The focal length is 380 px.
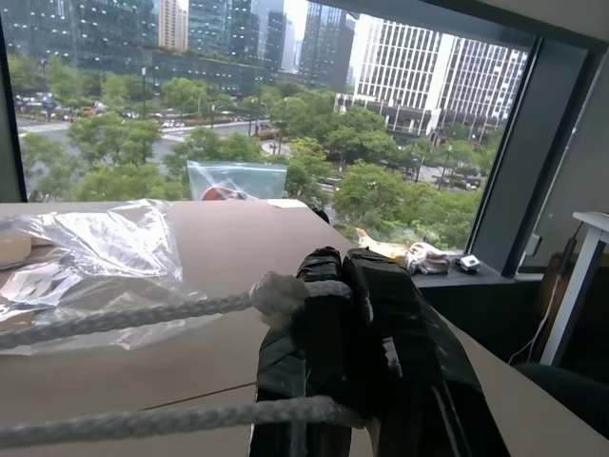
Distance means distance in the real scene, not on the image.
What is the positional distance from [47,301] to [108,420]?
0.970 ft

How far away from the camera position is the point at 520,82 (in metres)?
1.341

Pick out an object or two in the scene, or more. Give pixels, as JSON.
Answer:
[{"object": "cord", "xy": [125, 314]}]

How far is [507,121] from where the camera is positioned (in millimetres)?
1385

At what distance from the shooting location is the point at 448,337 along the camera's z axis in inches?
2.59

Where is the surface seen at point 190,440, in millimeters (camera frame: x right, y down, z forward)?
(-64, 124, 217)

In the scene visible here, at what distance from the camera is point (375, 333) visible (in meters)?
0.064

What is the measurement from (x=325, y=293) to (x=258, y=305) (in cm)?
1.3

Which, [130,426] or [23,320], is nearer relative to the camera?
[130,426]

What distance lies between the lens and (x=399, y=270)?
8.0 centimetres

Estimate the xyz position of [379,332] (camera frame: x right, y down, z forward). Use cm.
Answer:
(1.3, 1.7, 6.3)

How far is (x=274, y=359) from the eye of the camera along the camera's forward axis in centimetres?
6.3

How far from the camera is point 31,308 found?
30.2cm

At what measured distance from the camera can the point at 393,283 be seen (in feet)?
0.242

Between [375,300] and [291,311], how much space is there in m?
0.015
